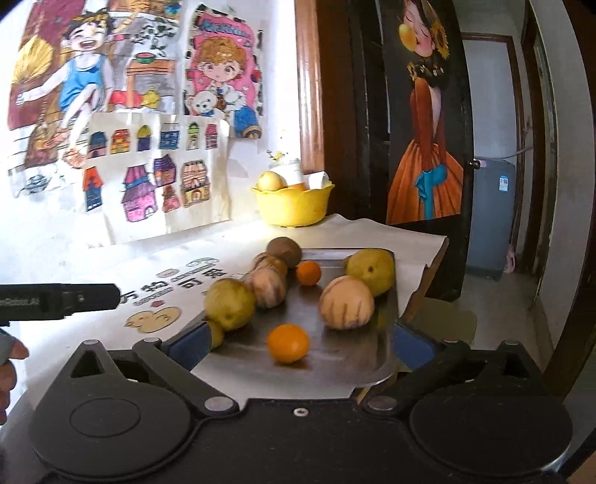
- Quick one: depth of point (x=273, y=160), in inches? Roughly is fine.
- 28 inches.
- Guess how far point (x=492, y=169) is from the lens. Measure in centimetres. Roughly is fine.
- Approximately 140 centimetres.
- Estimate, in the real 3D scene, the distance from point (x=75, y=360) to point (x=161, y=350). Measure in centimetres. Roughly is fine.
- Around 3 centimetres, point to point.
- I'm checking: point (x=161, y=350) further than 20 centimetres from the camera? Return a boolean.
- false
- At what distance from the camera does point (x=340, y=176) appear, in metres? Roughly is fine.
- Somewhere near 0.80 metres.
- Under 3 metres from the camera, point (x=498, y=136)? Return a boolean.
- true
